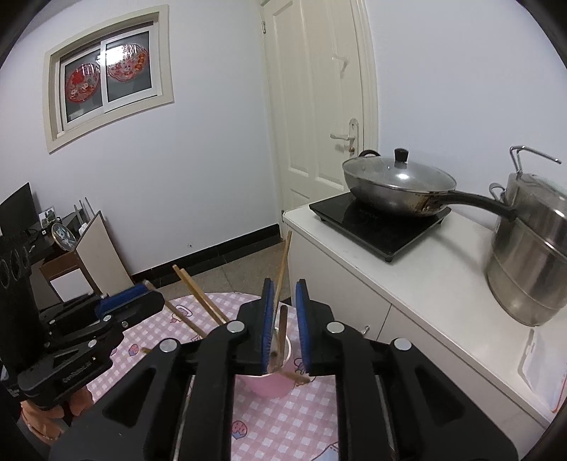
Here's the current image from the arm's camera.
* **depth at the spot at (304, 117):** 45.2 in
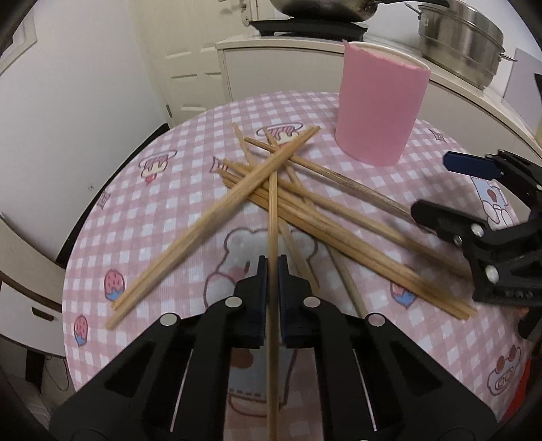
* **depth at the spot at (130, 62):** 35.1 in
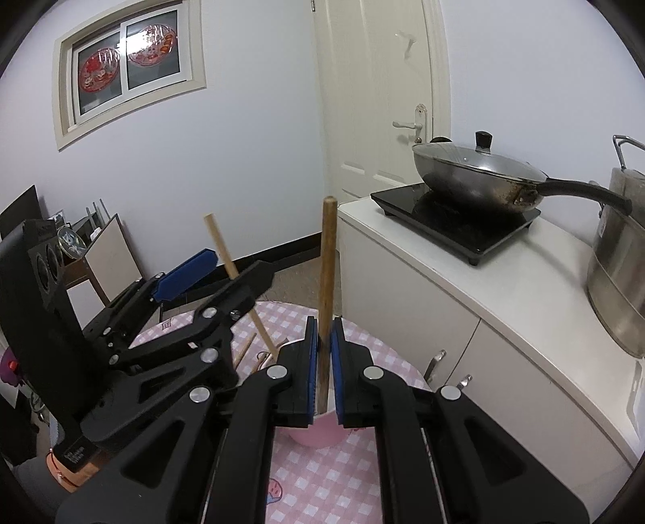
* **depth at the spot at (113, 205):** 43.0 in
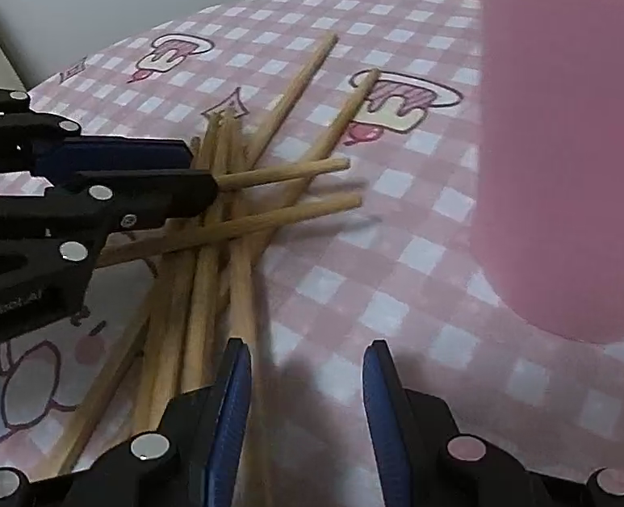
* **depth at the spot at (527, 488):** 2.6 in
